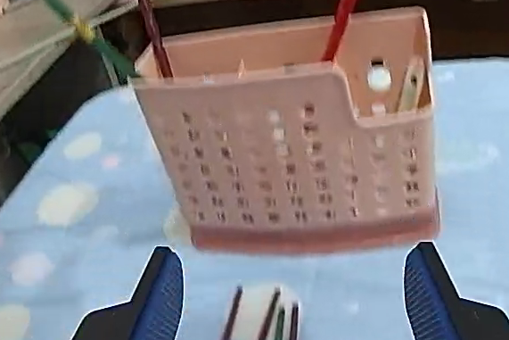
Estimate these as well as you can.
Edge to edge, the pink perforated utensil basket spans 18 cm.
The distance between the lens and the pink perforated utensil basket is 34 cm.
